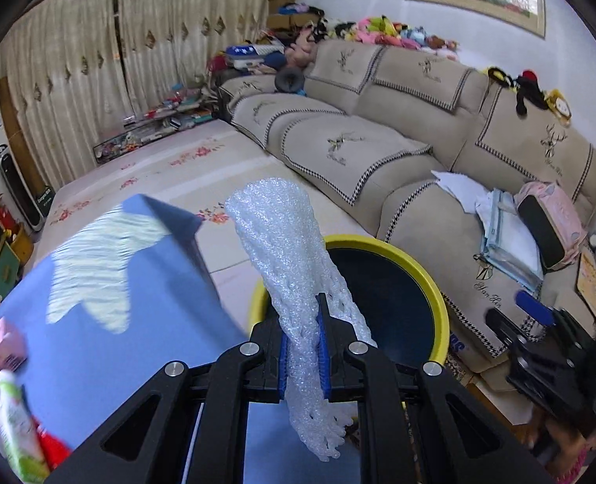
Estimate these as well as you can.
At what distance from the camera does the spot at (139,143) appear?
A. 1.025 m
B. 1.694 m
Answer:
B
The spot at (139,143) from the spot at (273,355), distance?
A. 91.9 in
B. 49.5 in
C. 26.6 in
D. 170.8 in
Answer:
A
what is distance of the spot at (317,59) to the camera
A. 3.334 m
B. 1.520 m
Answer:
B
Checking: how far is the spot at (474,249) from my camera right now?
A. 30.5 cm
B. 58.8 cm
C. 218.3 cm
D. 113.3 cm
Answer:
B
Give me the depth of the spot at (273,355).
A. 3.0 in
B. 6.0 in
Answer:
A
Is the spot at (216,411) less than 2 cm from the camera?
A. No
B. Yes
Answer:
A
